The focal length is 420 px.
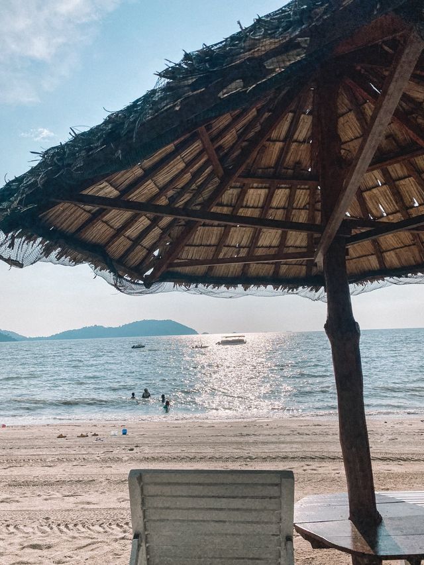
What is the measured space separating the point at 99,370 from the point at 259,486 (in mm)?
51929

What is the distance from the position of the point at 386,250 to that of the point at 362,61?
8.94ft

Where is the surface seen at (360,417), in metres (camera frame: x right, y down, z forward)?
(1.00, 0.91, 2.80)

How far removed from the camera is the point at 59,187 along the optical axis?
7.39 ft

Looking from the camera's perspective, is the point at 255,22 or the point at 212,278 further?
the point at 212,278

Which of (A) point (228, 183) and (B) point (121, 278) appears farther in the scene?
(B) point (121, 278)

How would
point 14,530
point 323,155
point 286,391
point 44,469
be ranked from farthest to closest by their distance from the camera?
point 286,391 → point 44,469 → point 14,530 → point 323,155

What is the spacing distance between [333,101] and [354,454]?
7.84ft

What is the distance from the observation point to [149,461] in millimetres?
9812

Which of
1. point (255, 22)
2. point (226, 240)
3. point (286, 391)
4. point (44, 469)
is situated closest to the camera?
point (255, 22)

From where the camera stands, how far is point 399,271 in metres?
4.80

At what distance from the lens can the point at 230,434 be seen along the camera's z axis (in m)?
13.1

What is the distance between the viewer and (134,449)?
11000 millimetres

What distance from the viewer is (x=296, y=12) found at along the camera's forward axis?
5.73ft

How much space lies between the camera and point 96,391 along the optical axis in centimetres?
3231

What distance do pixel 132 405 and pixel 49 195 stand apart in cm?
2453

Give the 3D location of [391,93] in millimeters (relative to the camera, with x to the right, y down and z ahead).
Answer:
(722, -760, 1676)

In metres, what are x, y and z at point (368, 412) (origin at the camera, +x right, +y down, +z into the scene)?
(7.60, 6.30, 20.19)

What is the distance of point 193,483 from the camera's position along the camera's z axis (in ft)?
6.89

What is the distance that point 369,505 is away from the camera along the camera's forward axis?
276 cm

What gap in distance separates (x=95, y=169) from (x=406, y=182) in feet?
10.5

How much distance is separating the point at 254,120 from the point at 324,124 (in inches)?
20.2

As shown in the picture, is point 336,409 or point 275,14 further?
point 336,409
